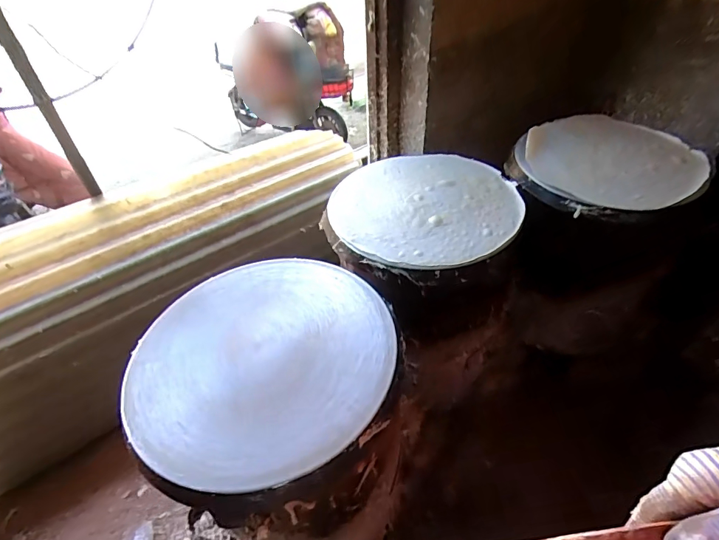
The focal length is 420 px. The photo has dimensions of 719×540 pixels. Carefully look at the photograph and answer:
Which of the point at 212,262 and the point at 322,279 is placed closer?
the point at 322,279

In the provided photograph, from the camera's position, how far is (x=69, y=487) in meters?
1.350

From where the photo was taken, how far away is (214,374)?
58.4 cm

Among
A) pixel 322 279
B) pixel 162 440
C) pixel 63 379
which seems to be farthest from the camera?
pixel 63 379

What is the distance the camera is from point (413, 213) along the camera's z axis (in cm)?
80.0

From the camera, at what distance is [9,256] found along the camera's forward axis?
117.6cm

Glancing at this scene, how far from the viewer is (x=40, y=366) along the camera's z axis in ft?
3.863

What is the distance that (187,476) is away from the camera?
486 mm

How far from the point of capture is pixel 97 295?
121.4cm

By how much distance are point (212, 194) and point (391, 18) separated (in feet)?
2.447

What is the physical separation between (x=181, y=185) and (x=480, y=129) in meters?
0.944

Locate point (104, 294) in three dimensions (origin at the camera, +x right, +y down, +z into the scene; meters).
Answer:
(-0.726, 0.069, 1.222)

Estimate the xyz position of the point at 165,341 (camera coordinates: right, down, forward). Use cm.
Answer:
(-28.7, 10.6, 63.5)

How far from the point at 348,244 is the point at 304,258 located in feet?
0.290

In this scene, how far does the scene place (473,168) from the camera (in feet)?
2.987

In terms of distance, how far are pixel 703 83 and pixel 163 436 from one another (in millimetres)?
1581

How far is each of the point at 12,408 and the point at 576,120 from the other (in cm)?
168.0

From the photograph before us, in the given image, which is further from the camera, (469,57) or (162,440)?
(469,57)

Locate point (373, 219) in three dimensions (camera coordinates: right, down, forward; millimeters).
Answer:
(28, -98, 814)

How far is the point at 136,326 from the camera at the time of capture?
1.276 metres

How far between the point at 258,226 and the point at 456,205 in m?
0.768

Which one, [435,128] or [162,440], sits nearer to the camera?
[162,440]

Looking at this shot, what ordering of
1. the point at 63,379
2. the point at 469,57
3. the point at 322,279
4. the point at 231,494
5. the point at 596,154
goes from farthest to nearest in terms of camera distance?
1. the point at 63,379
2. the point at 469,57
3. the point at 596,154
4. the point at 322,279
5. the point at 231,494
